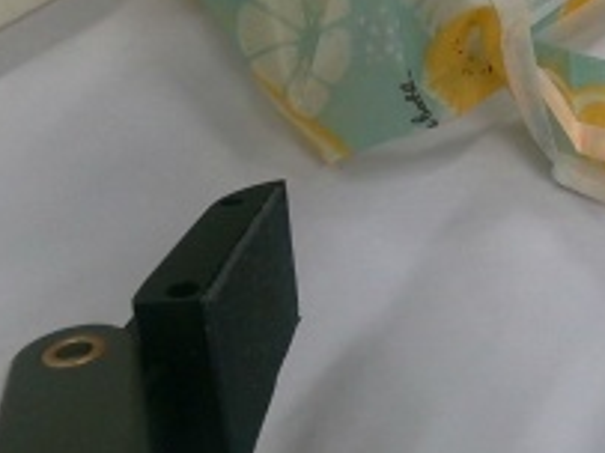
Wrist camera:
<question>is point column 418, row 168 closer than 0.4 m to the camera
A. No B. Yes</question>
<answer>B</answer>
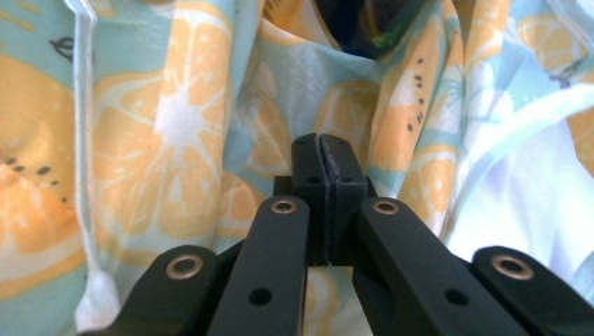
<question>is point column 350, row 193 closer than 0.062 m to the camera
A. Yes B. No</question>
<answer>B</answer>
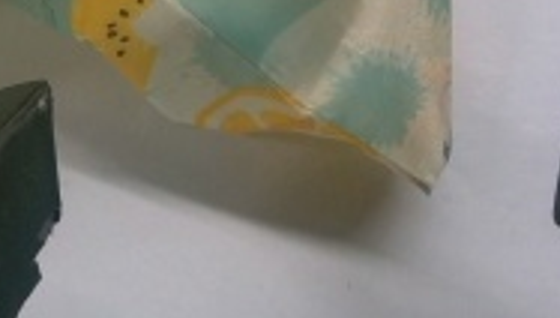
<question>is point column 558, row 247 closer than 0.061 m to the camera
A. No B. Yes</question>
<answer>A</answer>
